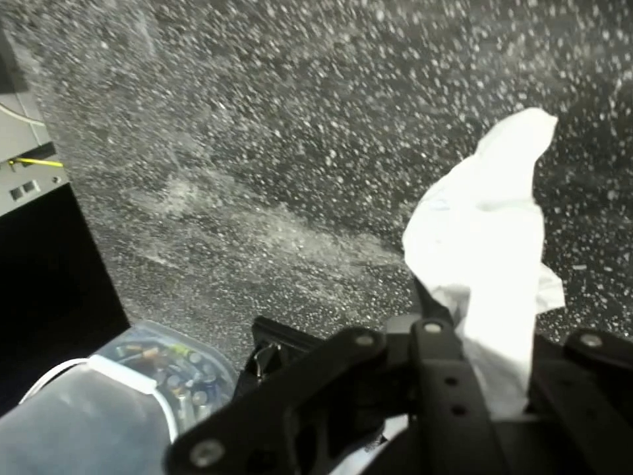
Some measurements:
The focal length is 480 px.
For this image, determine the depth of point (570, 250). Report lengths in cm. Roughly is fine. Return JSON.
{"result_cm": 24}
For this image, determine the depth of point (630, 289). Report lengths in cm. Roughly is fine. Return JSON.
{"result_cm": 23}
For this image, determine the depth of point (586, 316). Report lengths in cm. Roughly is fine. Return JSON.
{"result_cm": 25}
